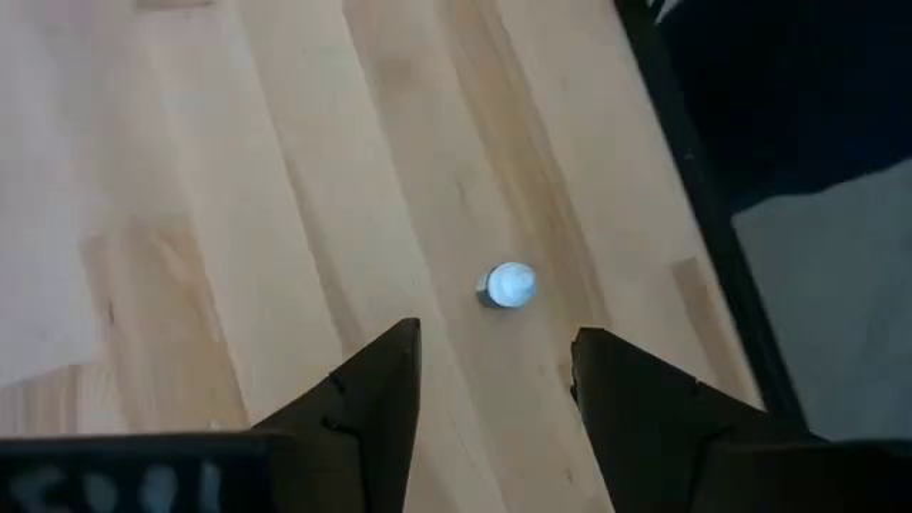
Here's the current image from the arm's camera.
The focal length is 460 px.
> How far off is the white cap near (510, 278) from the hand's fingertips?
6.2 centimeters
